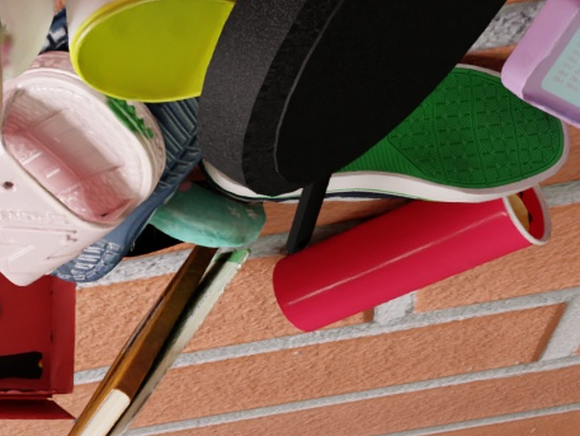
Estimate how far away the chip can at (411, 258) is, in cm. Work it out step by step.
Edges: (276, 299), (541, 197)
Real size across the line of sight ≈ 22.6 cm
Apparent size = √((541 − 276)² + (299 − 197)²) = 284 px
Focal length ≈ 1160 px
Distance from the camera = focal length × real size ÷ apparent size = 1160 × 22.6 ÷ 284 = 92.3 cm
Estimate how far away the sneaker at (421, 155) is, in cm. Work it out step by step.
Edges: (214, 183), (499, 73)
Real size across the line of sight ≈ 19.5 cm
Apparent size = √((499 − 214)² + (183 − 73)²) = 305 px
Distance from the camera = focal length × real size ÷ apparent size = 1160 × 19.5 ÷ 305 = 74.2 cm
